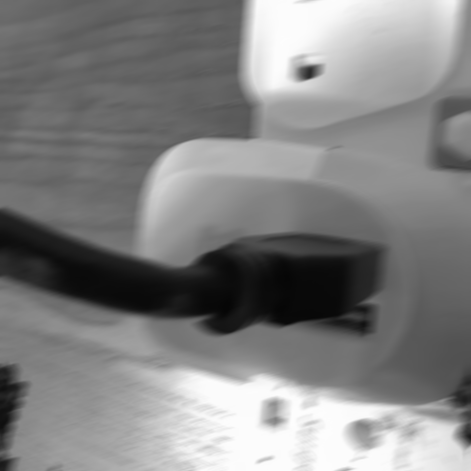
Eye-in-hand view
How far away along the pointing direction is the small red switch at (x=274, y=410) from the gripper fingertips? Approximately 14 millimetres.
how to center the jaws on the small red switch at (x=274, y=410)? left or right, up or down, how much Translate 16 millimetres right and 22 millimetres down.
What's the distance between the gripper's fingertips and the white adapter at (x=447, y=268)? I'd put it at 53 millimetres.
